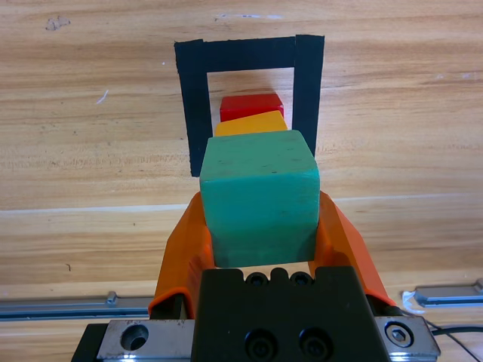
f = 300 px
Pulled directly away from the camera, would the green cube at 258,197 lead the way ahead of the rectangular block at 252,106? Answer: no
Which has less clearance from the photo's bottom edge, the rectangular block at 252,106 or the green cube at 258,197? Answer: the green cube
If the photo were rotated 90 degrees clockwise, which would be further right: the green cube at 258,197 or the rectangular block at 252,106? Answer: the rectangular block
